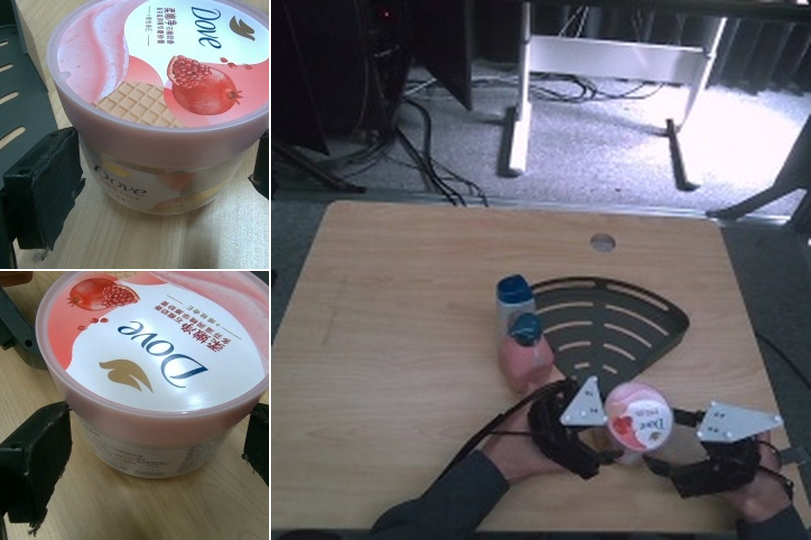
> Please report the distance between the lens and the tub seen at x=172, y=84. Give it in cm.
7.3 cm
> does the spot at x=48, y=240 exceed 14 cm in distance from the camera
nope
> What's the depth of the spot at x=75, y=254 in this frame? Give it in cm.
13.3 cm
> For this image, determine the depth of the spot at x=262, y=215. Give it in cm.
13.5 cm
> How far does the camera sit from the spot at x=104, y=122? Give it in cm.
6.7 cm
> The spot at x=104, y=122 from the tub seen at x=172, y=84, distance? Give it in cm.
2.4 cm
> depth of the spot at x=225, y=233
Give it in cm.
13.2 cm
